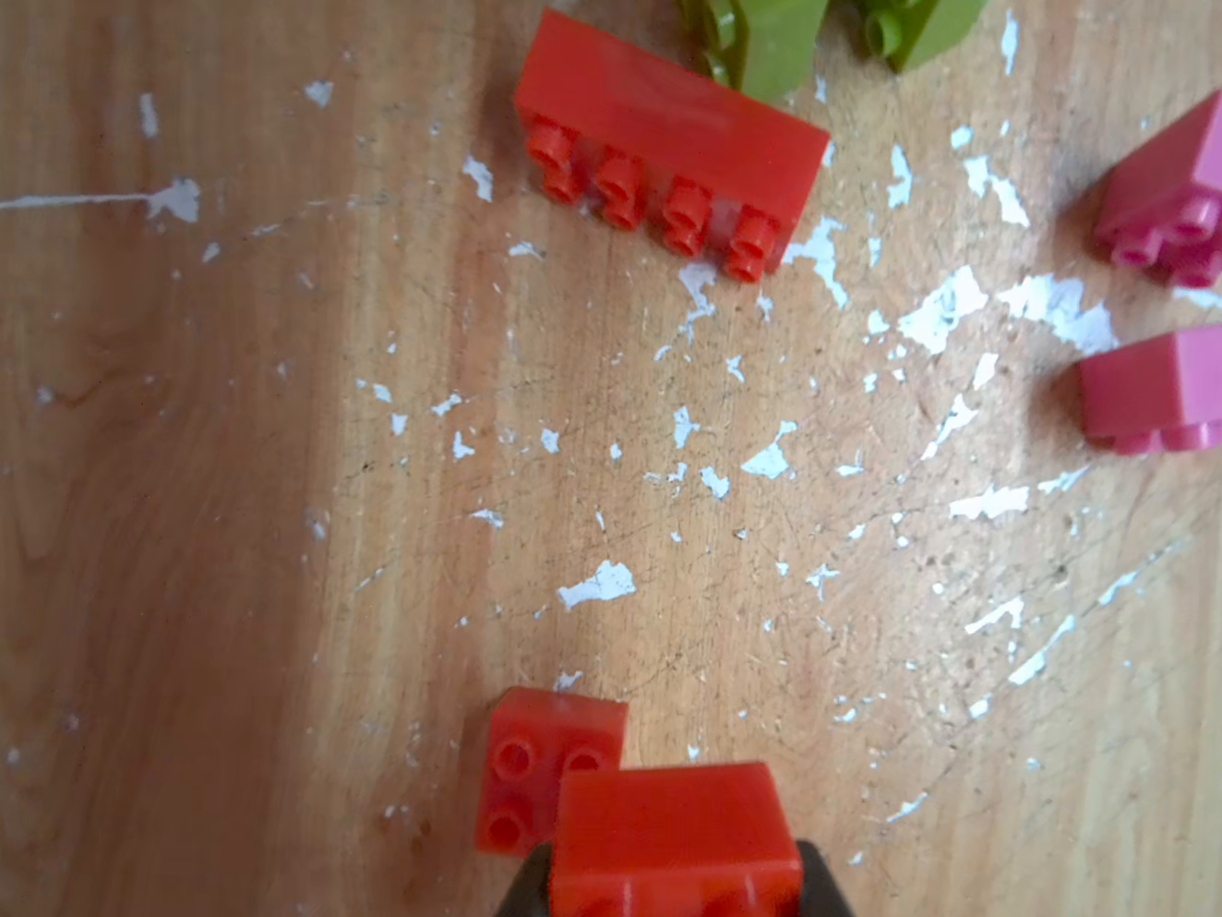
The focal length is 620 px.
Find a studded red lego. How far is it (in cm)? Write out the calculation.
Position in the image: (692, 158)
Opposite edges: (517, 88), (800, 214)
Apparent size = sqrt((800 - 517)**2 + (214 - 88)**2) = 310 px
Physical size ~ 6.4 cm
Distance = focal length * physical size / apparent size = 620 * 6.4 / 310 = 12.8 cm
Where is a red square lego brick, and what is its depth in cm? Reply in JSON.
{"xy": [674, 847], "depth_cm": 7.8}
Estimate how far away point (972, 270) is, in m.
0.160
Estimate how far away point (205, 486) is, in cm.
15.9
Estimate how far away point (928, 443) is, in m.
0.161
